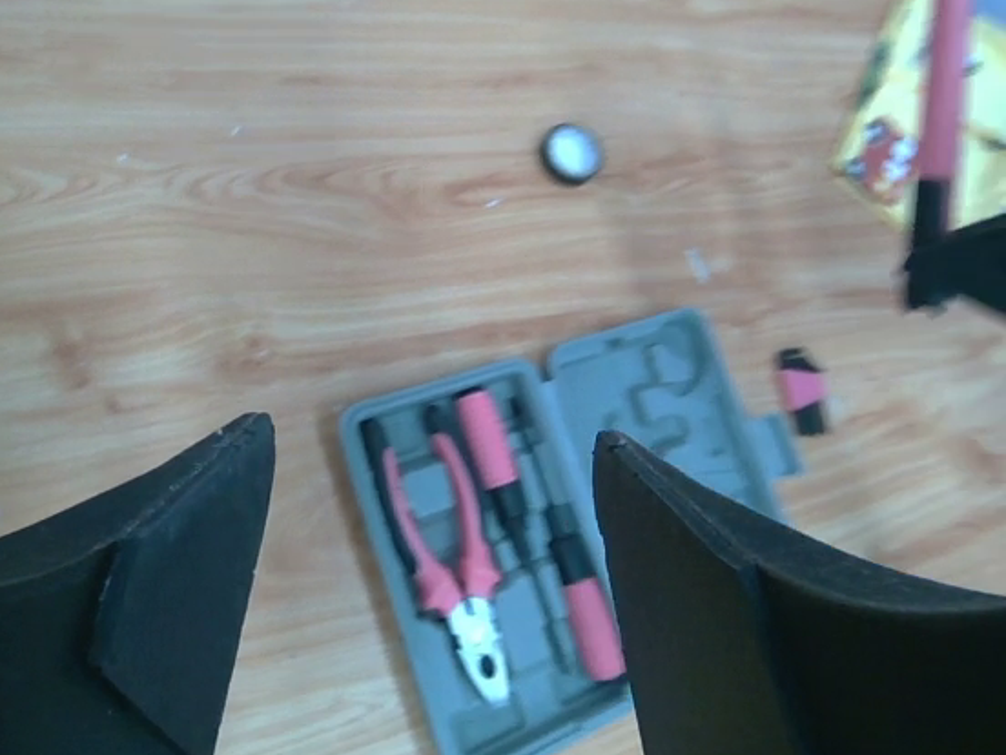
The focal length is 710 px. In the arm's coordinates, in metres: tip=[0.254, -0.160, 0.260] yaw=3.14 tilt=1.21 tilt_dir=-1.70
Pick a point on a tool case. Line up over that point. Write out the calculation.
Tool case: pixel (651, 380)
Where the gripper would land: (288, 524)
Offset right in the picture ≈ 0.221 m
Offset up in the picture ≈ 0.099 m
Picture right, in the arm's axes = (cos(yaw), sin(yaw)) = (cos(3.14), sin(3.14)) = (-1.000, 0.002)
Picture up, in the arm's axes = (-sin(yaw), cos(yaw)) = (-0.002, -1.000)
Move = offset right × picture right + offset up × picture up = 0.221 × (-1.000, 0.002) + 0.099 × (-0.002, -1.000) = (-0.221, -0.099) m
Target = tip + move = (0.254, -0.160) + (-0.221, -0.099) = (0.033, -0.259) m
Distance to move = √((-0.221)² + (-0.099)²) = 0.242 m
Lined up before moving (within 0.02 m)? 0.242 ≥ 0.02, so no
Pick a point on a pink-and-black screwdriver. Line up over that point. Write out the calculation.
Pink-and-black screwdriver: pixel (591, 617)
Where the gripper would land: (288, 524)
Offset right in the picture ≈ 0.163 m
Offset up in the picture ≈ -0.044 m
Picture right, in the arm's axes = (cos(yaw), sin(yaw)) = (cos(3.14), sin(3.14)) = (-1.000, 0.002)
Picture up, in the arm's axes = (-sin(yaw), cos(yaw)) = (-0.002, -1.000)
Move = offset right × picture right + offset up × picture up = 0.163 × (-1.000, 0.002) + (-0.044) × (-0.002, -1.000) = (-0.163, 0.044) m
Target = tip + move = (0.254, -0.160) + (-0.163, 0.044) = (0.091, -0.116) m
Distance to move = √((-0.163)² + 0.044²) = 0.169 m
Lined up before moving (within 0.02 m)? 0.169 ≥ 0.02, so no
